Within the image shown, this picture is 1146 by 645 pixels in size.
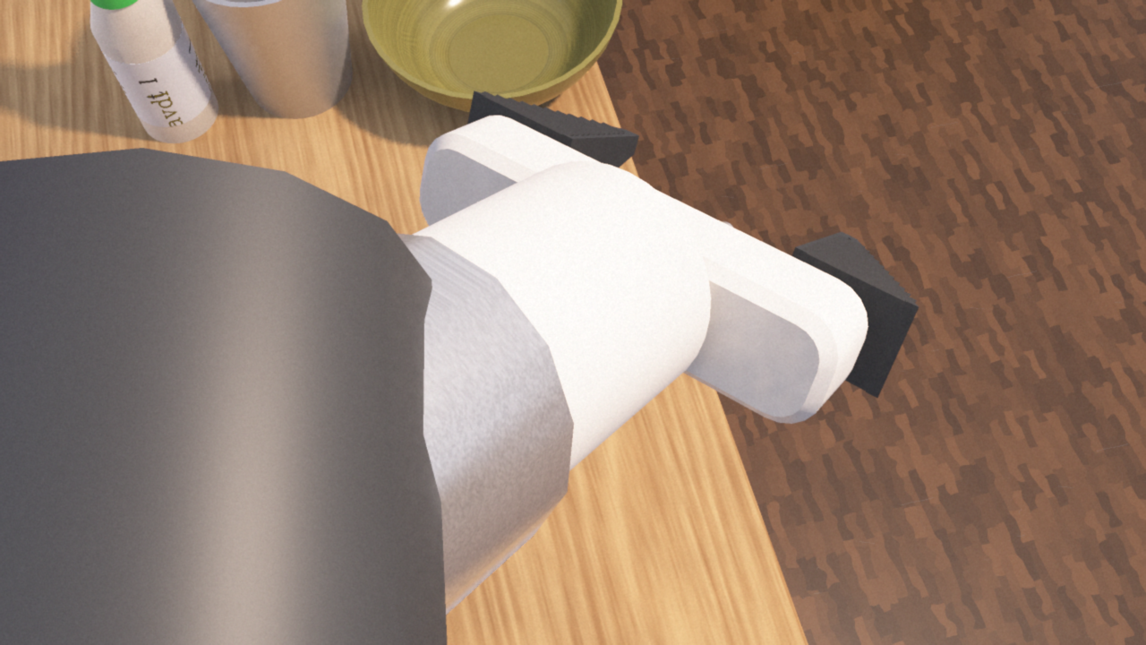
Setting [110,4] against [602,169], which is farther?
[110,4]

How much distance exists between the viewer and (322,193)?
18.9 centimetres

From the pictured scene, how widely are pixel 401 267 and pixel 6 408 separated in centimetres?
6.6

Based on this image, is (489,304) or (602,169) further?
(602,169)

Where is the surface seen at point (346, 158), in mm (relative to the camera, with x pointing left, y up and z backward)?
(124, 90, -665)

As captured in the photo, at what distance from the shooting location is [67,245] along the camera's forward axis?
6.64 inches

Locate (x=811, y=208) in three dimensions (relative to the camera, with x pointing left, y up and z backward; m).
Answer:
(-0.267, 0.128, -1.358)

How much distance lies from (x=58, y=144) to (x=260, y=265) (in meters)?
0.562

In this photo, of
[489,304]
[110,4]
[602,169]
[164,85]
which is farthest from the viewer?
[164,85]

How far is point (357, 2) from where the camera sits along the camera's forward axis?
0.719 metres

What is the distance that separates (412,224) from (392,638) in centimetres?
49.1

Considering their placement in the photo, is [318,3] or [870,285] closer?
[870,285]

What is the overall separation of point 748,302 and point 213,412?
5.90 inches

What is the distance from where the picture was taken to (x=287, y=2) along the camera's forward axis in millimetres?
587

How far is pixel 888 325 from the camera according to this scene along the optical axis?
30.0 cm

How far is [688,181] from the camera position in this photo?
4.526ft

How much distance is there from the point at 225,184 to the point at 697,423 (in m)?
0.427

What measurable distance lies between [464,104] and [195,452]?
1.604 feet

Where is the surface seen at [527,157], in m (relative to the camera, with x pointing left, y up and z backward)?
(0.012, 0.042, -0.310)

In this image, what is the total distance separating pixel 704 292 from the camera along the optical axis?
28.0 cm

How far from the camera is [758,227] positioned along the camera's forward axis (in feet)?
4.422

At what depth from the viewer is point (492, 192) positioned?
31.0 cm

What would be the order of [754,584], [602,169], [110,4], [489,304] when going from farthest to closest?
[110,4], [754,584], [602,169], [489,304]
